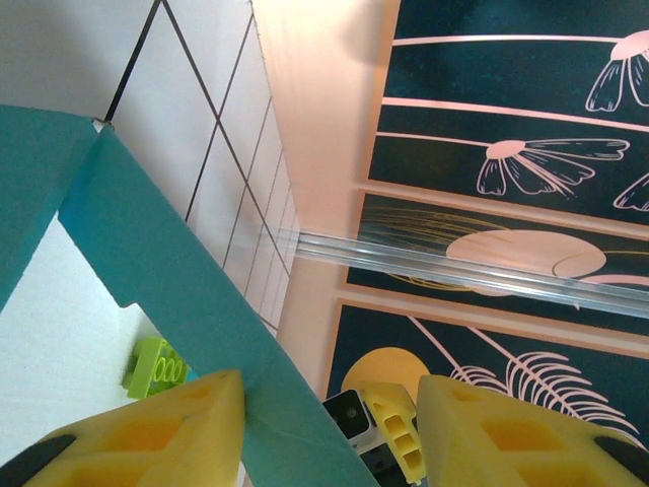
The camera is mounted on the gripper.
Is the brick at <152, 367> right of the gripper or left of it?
left
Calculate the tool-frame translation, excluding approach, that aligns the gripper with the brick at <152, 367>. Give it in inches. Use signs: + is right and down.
(-3.7, 3.3)
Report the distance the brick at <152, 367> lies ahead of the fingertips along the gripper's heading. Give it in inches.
3.7
